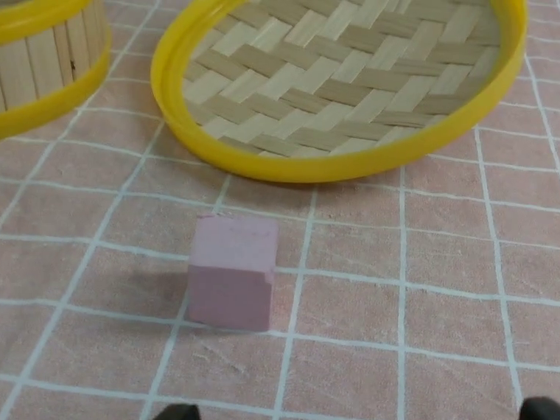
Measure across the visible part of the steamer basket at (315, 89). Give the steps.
True span ≈ 20.6 cm
Opposite edges: (154, 91), (505, 91)
Span in the image = 505 - 154 = 351 px
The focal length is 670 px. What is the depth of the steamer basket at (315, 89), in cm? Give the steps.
Depth = focal length · true span / span in the image = 670 · 20.6 / 351 = 39.3 cm
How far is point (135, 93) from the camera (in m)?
0.421
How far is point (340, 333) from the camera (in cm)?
29.3
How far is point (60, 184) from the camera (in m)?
0.348
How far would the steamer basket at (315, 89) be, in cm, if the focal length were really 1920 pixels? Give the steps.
Depth = focal length · true span / span in the image = 1920 · 20.6 / 351 = 112.7 cm
